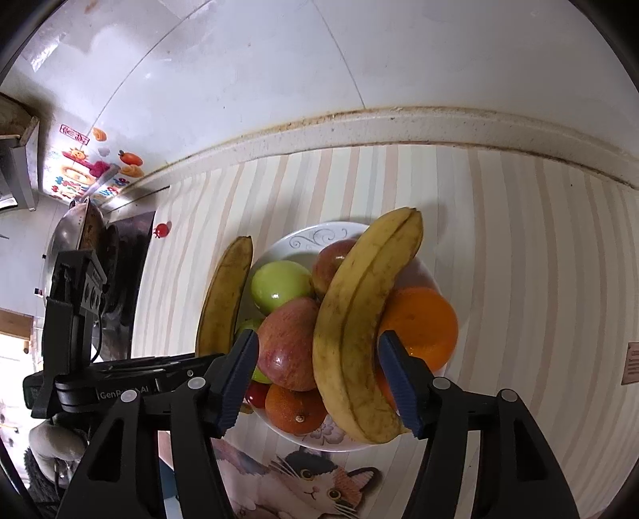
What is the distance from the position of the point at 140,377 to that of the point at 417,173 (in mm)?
294

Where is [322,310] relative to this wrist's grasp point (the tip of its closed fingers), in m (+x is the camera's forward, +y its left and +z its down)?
(0.010, -0.002, -0.014)

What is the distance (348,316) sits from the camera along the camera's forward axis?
128mm

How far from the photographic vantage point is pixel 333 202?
264mm

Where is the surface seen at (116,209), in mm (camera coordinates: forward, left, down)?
(608, 677, -208)

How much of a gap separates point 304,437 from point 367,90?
337 millimetres

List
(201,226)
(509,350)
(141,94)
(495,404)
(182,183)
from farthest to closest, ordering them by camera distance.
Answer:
(182,183) → (201,226) → (141,94) → (509,350) → (495,404)

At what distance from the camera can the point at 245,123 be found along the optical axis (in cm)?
27.0

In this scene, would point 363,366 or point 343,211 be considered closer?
point 363,366

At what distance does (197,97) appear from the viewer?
21.5 cm

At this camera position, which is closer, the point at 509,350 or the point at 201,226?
the point at 509,350

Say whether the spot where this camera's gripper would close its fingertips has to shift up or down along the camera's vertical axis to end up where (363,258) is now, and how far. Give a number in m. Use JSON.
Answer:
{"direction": "up", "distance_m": 0.044}

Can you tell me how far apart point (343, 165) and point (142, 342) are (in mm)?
452

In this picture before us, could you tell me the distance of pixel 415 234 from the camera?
145 mm

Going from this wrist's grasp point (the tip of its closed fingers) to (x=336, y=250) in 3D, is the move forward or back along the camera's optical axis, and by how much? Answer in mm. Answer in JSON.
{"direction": "forward", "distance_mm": 52}

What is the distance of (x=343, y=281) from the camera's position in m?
0.138

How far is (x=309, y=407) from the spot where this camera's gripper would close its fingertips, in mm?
79

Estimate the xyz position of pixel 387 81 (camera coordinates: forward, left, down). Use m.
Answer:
(0.176, -0.067, -0.180)

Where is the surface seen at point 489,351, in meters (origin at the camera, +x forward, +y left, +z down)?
(0.168, -0.149, 0.070)

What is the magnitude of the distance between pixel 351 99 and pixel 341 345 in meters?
0.236

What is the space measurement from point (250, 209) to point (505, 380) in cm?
34.8

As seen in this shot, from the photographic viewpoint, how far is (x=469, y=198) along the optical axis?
204 mm

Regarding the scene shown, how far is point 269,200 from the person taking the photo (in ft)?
0.995

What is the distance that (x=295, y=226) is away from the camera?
0.277 meters

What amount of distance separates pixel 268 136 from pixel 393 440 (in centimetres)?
36.7

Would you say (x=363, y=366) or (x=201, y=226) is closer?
(x=363, y=366)

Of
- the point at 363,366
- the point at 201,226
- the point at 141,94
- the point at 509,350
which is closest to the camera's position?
the point at 363,366
